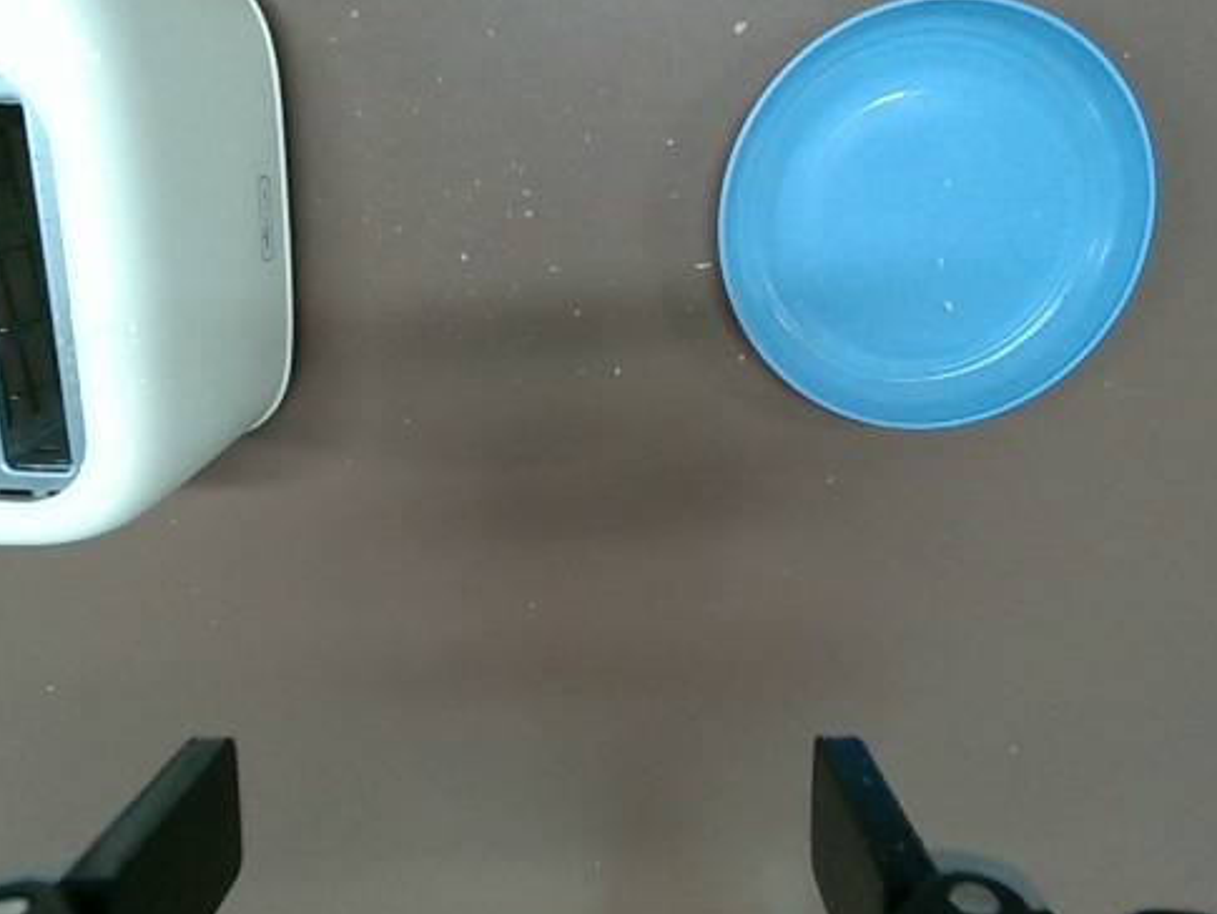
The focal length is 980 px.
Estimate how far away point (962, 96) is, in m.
0.446
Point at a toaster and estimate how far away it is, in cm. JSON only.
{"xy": [38, 264], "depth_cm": 35.4}
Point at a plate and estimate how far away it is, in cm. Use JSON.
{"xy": [937, 217], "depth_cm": 46.3}
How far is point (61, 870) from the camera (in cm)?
60.3
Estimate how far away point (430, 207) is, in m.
0.476
